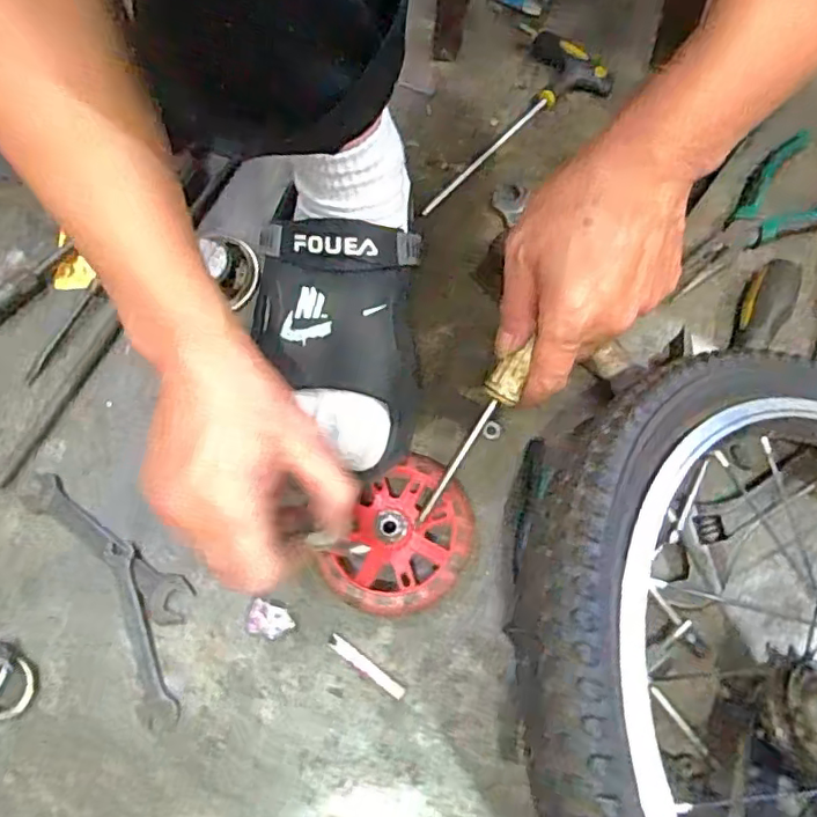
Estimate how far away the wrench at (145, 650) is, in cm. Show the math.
Edge pixels: (123, 543), (165, 730)
True size across the line of sight ≈ 12.1 cm
Apparent size = √((165 - 123)² + (730 - 543)²) = 192 px
Focal length ≈ 650 px
Depth = focal length × true size / apparent size = 650 × 12.1 / 192 = 41.0 cm
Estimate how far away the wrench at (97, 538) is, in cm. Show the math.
Edge pixels: (30, 489), (187, 615)
True size across the line of sight ≈ 13.4 cm
Apparent size = √((187 - 30)² + (615 - 489)²) = 201 px
Depth = focal length × true size / apparent size = 650 × 13.4 / 201 = 43.3 cm
